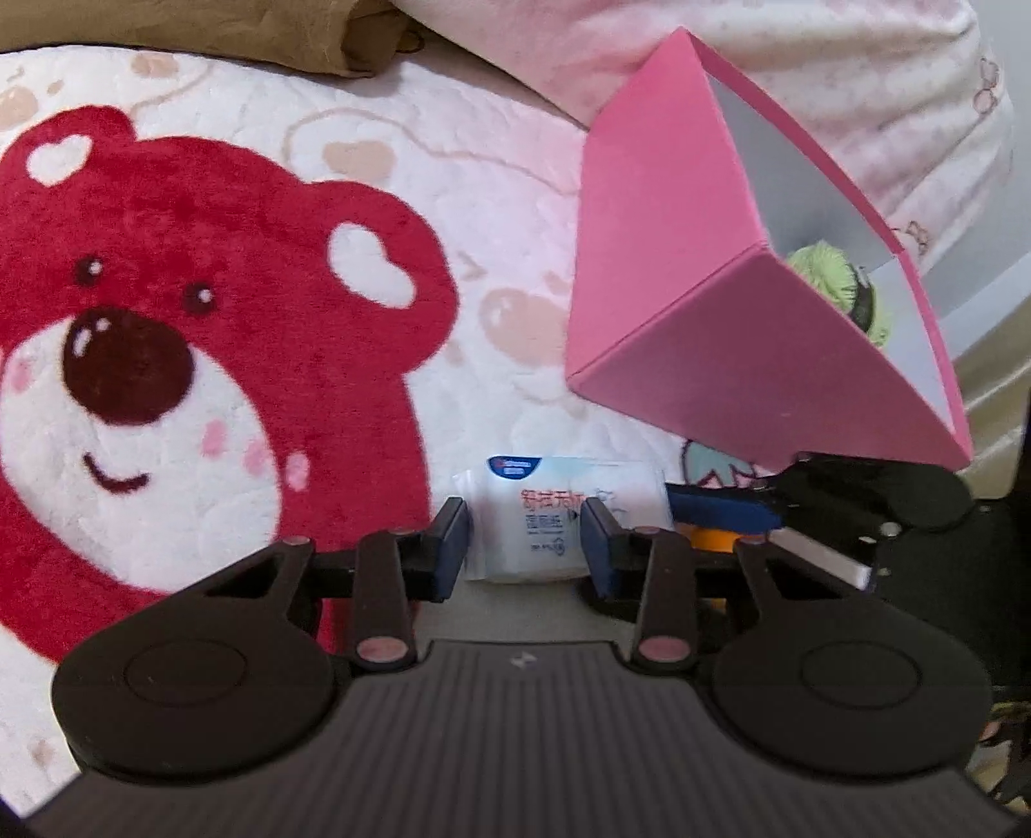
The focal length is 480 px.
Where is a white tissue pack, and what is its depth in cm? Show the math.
Pixel: (559, 516)
Endpoints: (561, 456), (566, 580)
Span in pixels = sqrt((566 - 561)**2 + (580 - 456)**2) = 124 px
Real span ~ 3.9 cm
Depth = focal length * real span / span in pixels = 480 * 3.9 / 124 = 15.1 cm
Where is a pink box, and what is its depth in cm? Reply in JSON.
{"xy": [743, 361], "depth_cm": 17.4}
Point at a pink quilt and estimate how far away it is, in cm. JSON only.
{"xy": [805, 71], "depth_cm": 21.7}
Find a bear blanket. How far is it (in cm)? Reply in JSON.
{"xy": [192, 336], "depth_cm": 13.6}
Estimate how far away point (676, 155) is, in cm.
17.6
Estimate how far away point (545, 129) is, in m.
0.27
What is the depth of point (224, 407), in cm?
13.5
